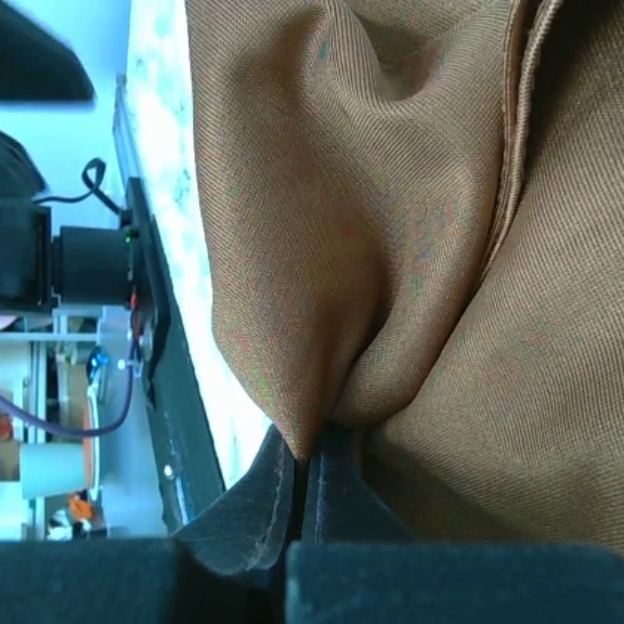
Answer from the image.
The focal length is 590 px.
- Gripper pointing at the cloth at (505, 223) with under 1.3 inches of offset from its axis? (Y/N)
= N.
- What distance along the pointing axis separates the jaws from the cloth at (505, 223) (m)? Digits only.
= 0.006
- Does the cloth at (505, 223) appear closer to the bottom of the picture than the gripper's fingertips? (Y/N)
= N.
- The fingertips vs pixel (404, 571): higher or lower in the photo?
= Higher.
